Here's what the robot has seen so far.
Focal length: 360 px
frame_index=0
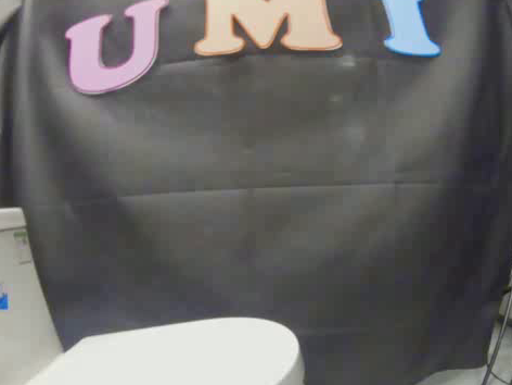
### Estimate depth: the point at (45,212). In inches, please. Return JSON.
{"estimate_in": 34}

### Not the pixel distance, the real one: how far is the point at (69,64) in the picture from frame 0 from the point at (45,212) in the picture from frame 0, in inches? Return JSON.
{"estimate_in": 20}

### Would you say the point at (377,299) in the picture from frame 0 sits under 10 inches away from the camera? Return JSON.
{"estimate": false}

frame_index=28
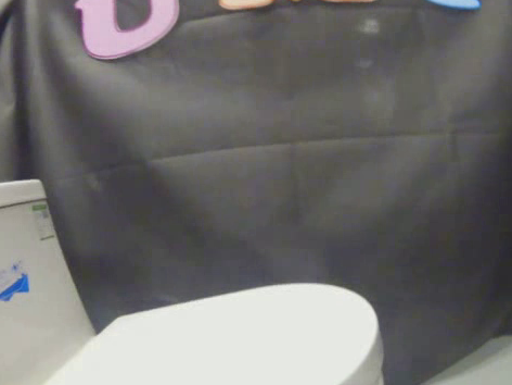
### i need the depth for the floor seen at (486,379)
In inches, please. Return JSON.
{"estimate_in": 27}

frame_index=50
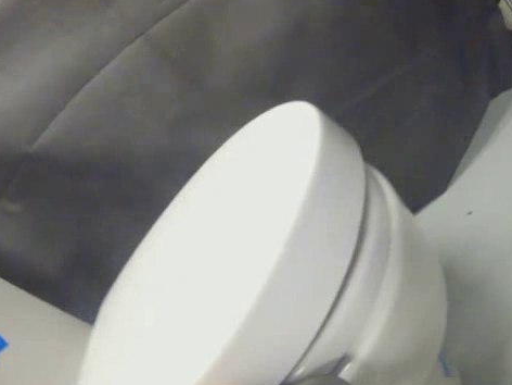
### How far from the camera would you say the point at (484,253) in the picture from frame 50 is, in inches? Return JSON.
{"estimate_in": 21}

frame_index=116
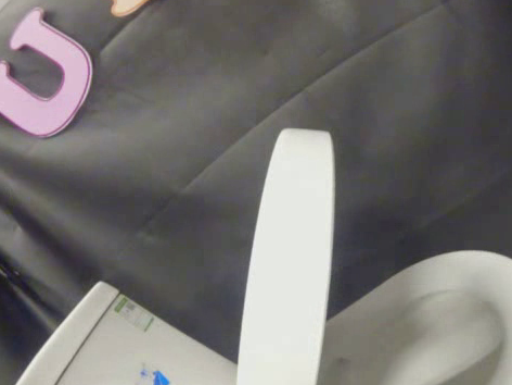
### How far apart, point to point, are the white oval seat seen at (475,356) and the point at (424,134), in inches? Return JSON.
{"estimate_in": 19}

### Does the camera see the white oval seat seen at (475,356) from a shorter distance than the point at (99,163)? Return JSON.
{"estimate": true}

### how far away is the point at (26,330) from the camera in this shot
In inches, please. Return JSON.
{"estimate_in": 24}

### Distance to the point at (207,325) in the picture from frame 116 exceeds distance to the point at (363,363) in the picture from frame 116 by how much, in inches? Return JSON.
{"estimate_in": 16}

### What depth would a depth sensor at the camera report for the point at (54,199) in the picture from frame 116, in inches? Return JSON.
{"estimate_in": 31}

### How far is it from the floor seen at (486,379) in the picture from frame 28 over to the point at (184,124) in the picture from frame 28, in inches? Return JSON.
{"estimate_in": 42}

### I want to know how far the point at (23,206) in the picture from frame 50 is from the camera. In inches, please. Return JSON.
{"estimate_in": 27}

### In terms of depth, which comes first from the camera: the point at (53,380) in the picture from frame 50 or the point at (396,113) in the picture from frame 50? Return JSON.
{"estimate": "point at (53,380) in the picture from frame 50"}

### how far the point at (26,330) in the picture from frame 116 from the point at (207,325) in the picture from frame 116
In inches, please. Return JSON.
{"estimate_in": 18}

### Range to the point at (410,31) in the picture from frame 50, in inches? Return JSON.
{"estimate_in": 24}

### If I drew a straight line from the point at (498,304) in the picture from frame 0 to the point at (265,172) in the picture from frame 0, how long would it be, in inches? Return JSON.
{"estimate_in": 34}

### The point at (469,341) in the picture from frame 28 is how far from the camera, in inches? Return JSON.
{"estimate_in": 30}

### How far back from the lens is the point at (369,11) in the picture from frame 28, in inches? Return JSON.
{"estimate_in": 28}

